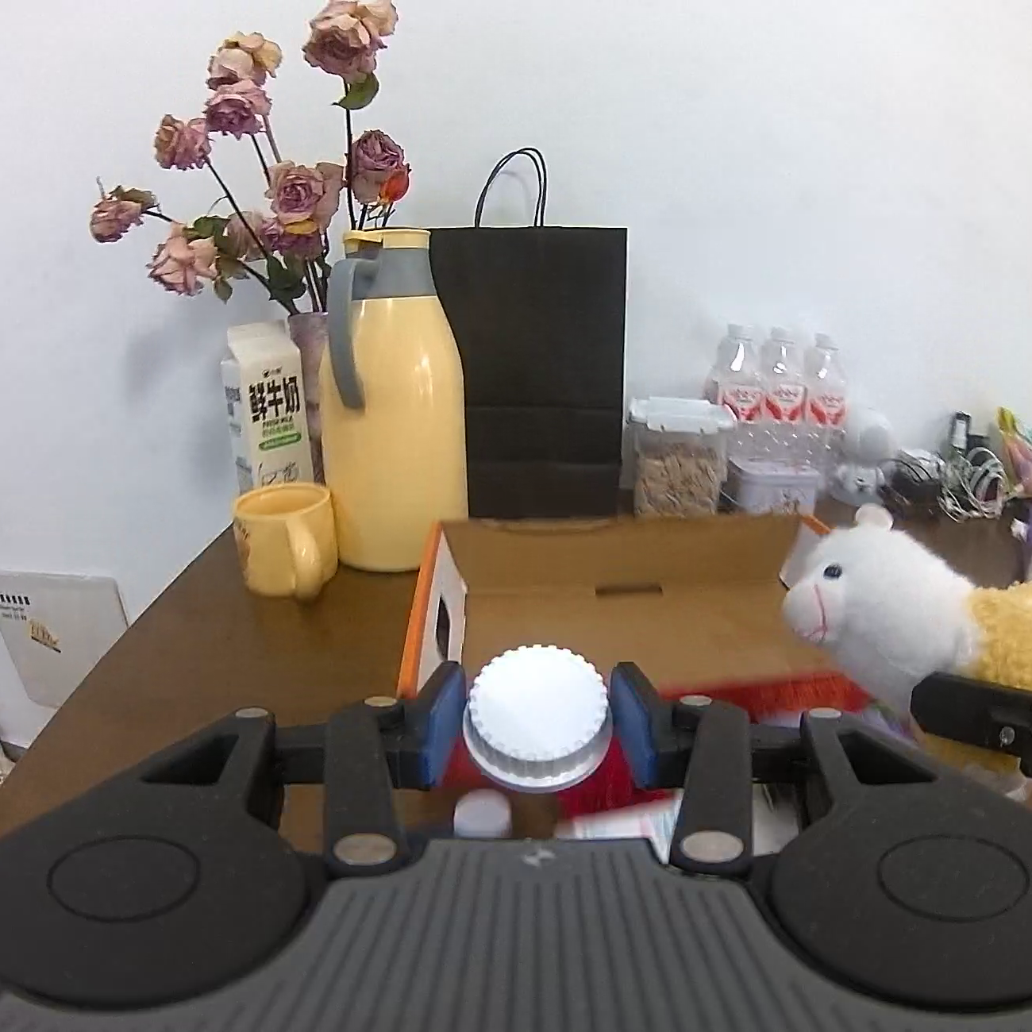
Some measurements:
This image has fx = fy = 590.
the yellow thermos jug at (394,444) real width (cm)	13
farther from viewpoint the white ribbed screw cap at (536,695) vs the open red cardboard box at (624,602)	open red cardboard box
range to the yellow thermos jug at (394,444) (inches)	20
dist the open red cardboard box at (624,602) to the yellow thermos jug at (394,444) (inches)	9
